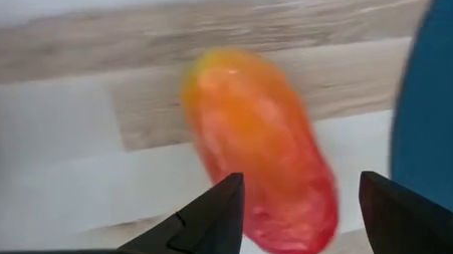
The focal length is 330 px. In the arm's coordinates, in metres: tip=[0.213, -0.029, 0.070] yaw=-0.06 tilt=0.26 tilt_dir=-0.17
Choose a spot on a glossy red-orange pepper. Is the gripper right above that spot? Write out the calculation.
Glossy red-orange pepper: at (254, 141)
Where the gripper would land: (272, 141)
Offset right in the image ~ -0.008 m
Offset up in the image ~ 0.001 m
Image right, in the arm's axes = (cos(yaw), sin(yaw)) = (cos(-0.06), sin(-0.06)) = (0.998, -0.060)
Image up, in the arm's axes = (-sin(yaw), cos(yaw)) = (0.060, 0.998)
Move = offset right * image right + offset up * image up = -0.008 * (0.998, -0.060) + 0.001 * (0.060, 0.998) = (-0.008, 0.001) m
Target = tip + move = (0.213, -0.029) + (-0.008, 0.001) = (0.205, -0.028) m
Length of the move = sqrt((-0.008)**2 + 0.001**2) = 0.008 m
Lined up (within 0.02 m)? 0.008 < 0.02, so yes
